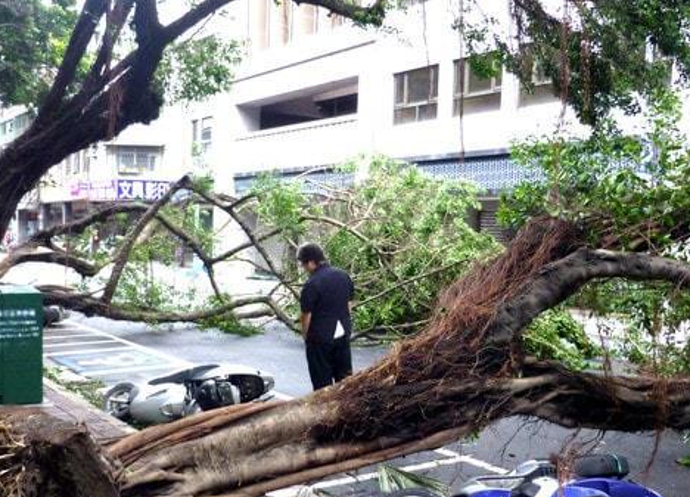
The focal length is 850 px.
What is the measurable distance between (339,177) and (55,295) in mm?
8583

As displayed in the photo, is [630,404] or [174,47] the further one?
[174,47]

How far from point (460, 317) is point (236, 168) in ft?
100

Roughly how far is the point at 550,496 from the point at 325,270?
10.3 ft

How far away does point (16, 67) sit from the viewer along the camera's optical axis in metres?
19.4

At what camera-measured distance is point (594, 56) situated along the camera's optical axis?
721 centimetres

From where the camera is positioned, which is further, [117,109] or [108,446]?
[117,109]

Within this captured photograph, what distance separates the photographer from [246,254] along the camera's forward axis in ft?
81.1

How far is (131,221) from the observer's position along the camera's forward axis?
11460mm

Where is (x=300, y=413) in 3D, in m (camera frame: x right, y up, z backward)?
(-0.26, -0.95, -4.87)

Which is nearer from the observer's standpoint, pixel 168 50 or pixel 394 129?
pixel 168 50

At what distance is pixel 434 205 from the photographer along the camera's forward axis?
1039cm

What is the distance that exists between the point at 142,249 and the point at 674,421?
26.9 ft

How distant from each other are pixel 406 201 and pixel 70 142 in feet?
13.2

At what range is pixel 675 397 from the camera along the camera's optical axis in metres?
5.54

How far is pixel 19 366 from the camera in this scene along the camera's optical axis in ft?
26.6

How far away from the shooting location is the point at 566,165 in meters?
5.89

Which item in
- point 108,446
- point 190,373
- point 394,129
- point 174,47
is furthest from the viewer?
point 394,129

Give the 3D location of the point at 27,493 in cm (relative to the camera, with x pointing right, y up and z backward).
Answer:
(-151, -117, -398)

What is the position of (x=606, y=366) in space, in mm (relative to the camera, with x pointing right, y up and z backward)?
(1685, -763, -5512)

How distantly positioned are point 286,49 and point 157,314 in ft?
71.2

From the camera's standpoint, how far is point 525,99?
2149 cm

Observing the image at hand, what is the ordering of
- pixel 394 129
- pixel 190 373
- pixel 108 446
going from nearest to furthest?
1. pixel 108 446
2. pixel 190 373
3. pixel 394 129
